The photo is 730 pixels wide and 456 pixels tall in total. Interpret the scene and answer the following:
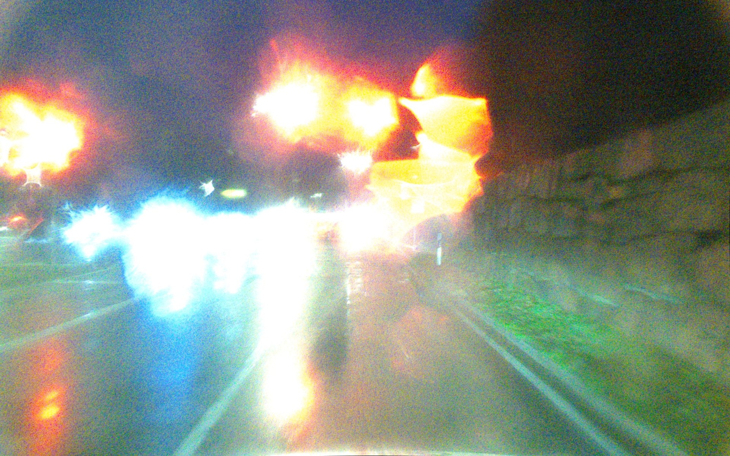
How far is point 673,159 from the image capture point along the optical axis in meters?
6.65

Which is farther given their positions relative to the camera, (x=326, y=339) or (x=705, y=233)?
(x=326, y=339)

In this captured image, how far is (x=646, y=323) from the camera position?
22.2 feet

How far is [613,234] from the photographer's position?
7.94m

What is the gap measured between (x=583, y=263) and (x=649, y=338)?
2451 mm

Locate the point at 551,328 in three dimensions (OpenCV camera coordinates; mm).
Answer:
(2411, 1321, 8191)

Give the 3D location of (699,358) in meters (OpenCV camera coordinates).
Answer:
(3.07, 1.19, 5.74)

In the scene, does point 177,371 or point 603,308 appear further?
point 603,308

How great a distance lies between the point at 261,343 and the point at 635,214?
15.6 feet

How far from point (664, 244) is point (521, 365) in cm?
197

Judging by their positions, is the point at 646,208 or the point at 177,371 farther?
the point at 646,208

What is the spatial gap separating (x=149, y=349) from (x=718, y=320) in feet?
19.5

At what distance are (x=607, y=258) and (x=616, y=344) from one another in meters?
1.56

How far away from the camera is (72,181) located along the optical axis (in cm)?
4621

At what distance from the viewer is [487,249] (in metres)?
15.2

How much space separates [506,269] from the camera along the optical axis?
43.0 feet

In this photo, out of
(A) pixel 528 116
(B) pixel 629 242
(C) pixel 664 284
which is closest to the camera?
(C) pixel 664 284

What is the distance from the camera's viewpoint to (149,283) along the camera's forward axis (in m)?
13.8

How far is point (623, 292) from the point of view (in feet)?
24.6

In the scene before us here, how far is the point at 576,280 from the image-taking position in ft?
29.7

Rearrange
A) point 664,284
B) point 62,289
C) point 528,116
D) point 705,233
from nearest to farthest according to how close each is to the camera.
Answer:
point 705,233 < point 664,284 < point 62,289 < point 528,116

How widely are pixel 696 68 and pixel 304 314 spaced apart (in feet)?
31.2

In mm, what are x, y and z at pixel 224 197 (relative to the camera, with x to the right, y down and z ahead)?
(-8997, -1555, 37705)
